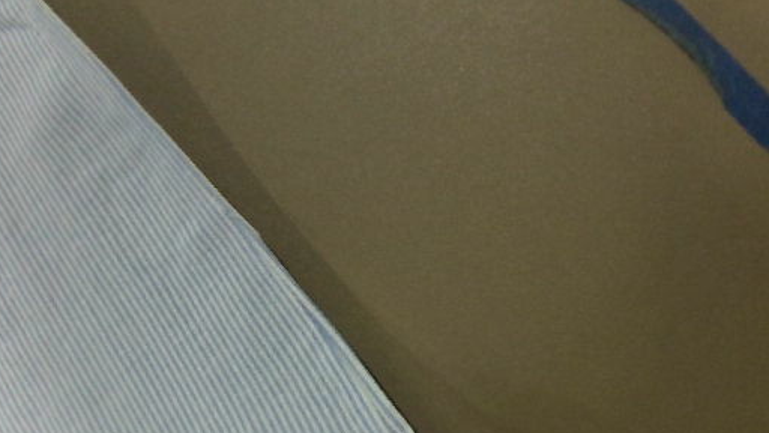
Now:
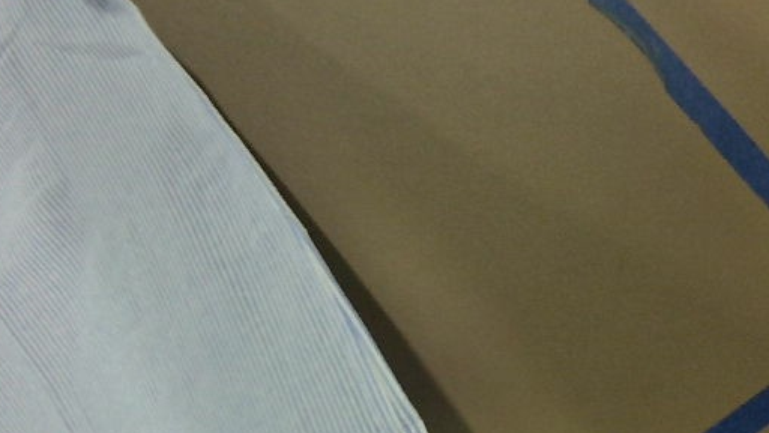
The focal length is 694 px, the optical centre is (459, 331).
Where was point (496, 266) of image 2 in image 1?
[498, 333]
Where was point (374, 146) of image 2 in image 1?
[344, 178]
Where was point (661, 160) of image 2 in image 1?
[719, 196]
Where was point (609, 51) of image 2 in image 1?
[647, 59]
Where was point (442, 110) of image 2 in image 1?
[431, 133]
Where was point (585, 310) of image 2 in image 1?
[617, 394]
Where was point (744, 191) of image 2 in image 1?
out of view
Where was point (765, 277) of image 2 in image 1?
out of view
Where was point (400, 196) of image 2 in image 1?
[375, 240]
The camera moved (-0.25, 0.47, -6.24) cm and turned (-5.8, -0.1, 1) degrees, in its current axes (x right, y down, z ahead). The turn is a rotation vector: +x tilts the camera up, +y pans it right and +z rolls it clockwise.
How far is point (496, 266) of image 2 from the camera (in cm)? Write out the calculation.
Match in image 1: (498, 333)
Lens distortion: small
Corrected for the turn = (498, 333) rotated by (5.8, 0.1, -1) degrees = (499, 262)
Disparity in y = 262 - 266 = -4 px, too small to triangulate
Depth ≈ 25.1 cm
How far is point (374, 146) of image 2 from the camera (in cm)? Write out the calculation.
Match in image 1: (344, 178)
Lens distortion: small
Corrected for the turn = (344, 178) rotated by (5.8, 0.1, -1) degrees = (339, 105)
Disparity in y = 105 - 146 = -41 px
Pixels from centre = 105 - 331 = -226 px
Depth = (focal length * move down - pixels from centre * move ahead) / disparity = (694 * 0.47 - (-226) * (-6.24)) / (-41) = (326.18 - 1410.24) / (-41) = -1084.06 / (-41) = 26.4 cm
